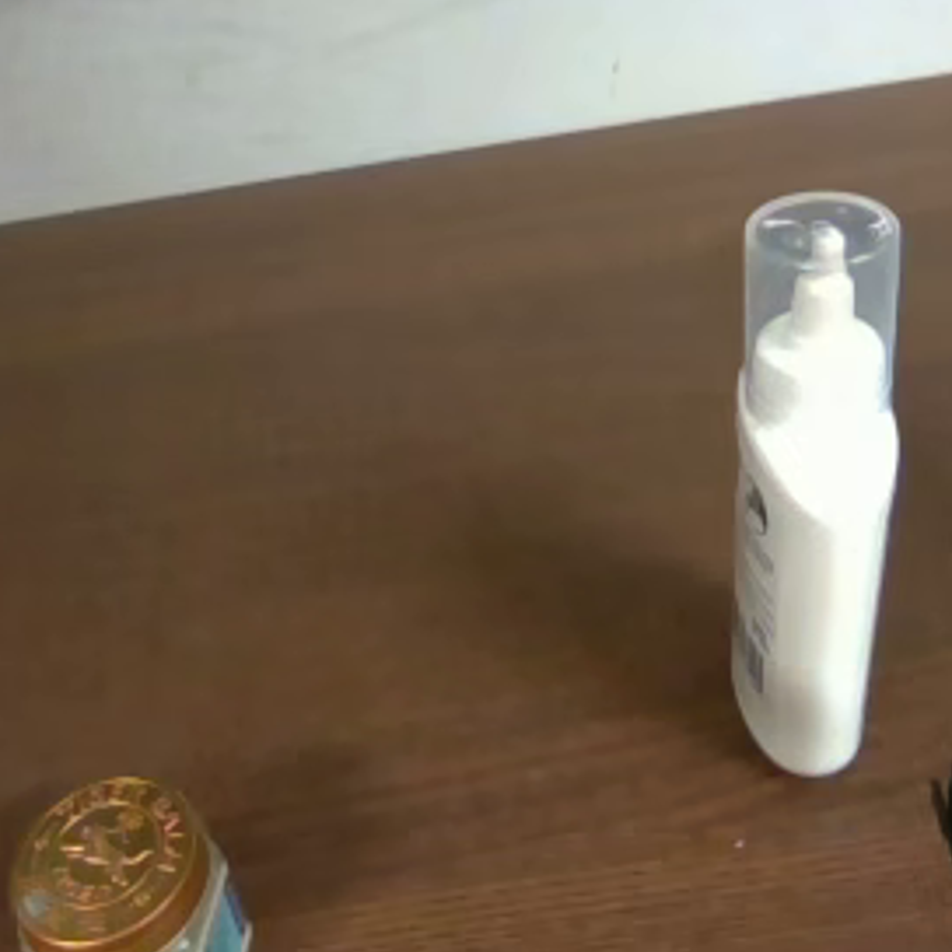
[request] From this photo, how wide is the bottle at (817, 432)? No need to be exact.
[reply] roughly 3 centimetres
